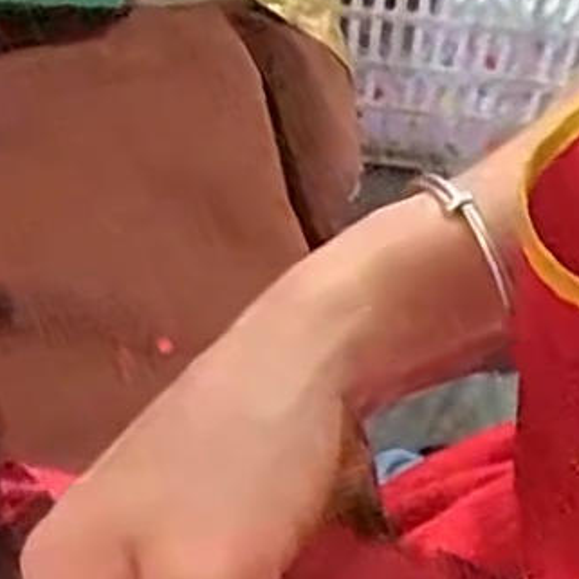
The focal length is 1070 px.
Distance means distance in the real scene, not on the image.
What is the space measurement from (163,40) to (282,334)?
0.802 ft

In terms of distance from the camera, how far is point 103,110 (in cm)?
46.4

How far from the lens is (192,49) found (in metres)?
0.465

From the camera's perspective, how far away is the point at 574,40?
3.275 feet

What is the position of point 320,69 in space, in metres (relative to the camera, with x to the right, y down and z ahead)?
(0.015, -0.103, 0.508)

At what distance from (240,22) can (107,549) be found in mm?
300

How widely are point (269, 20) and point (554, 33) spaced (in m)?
0.587

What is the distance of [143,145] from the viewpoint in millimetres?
482

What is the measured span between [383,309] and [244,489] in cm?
5.7

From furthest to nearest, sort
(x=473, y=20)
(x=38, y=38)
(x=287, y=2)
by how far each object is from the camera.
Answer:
(x=473, y=20), (x=287, y=2), (x=38, y=38)

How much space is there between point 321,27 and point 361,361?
28.3 centimetres

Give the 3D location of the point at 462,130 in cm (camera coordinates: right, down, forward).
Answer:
(17.8, -16.2, 110.7)

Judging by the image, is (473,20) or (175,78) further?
(473,20)

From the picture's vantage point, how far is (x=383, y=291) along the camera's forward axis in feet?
0.860

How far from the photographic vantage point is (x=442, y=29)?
0.999 metres

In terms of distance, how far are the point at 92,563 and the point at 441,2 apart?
83.3cm

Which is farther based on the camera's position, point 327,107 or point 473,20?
point 473,20

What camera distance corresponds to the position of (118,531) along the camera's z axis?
23.3cm

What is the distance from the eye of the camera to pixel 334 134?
0.535 meters

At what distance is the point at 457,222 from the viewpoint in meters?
0.279

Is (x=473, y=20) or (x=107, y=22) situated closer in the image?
(x=107, y=22)

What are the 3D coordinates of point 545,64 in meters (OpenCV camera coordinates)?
(0.244, -0.214, 1.026)

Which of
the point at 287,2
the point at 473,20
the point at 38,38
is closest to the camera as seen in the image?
the point at 38,38
